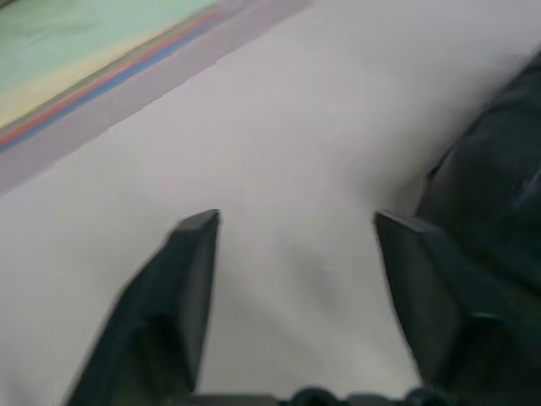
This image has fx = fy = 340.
### Checking: how far is the spot at x=210, y=266 from my camera right now (cm)? A rough figure will do.
9

### The spot at x=118, y=67 closer than 20 centimeters to the lens?
nope

### Find the difference in distance from the camera, the spot at x=95, y=83 versus the spot at x=445, y=273. Use cm. A rough figure will do.
19

